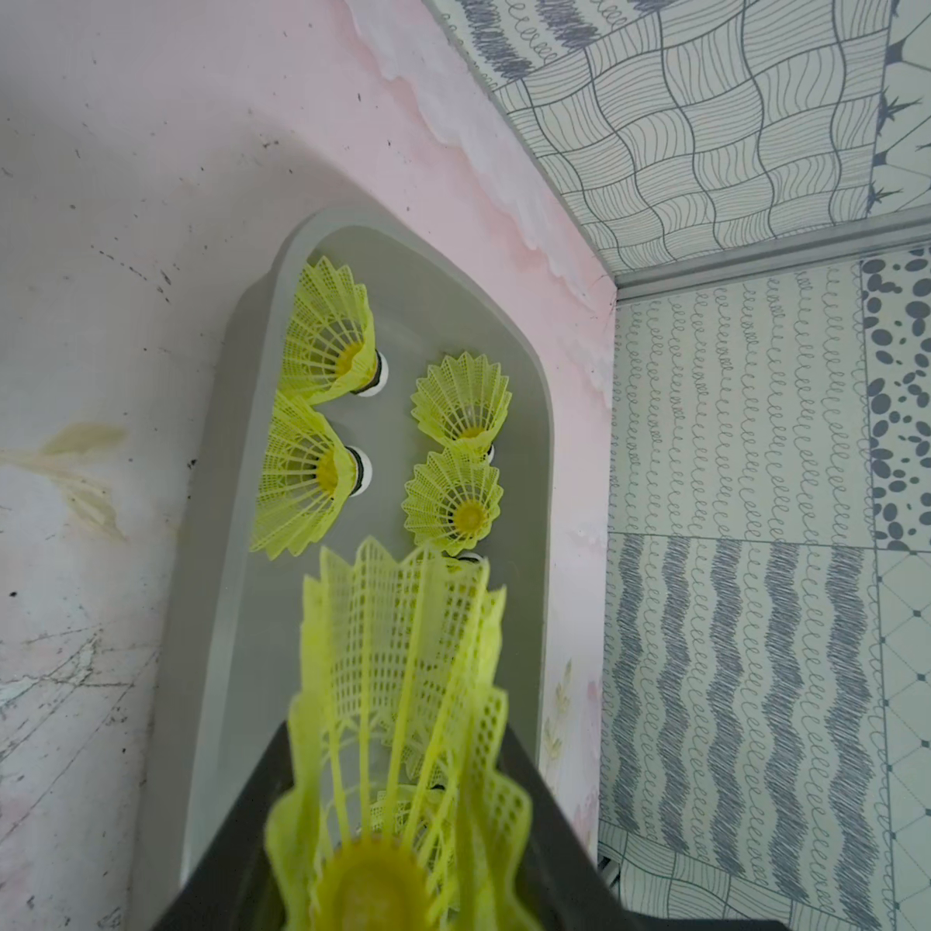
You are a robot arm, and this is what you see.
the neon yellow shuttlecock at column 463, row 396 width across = 0.063 meters
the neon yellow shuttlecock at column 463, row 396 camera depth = 0.346 meters
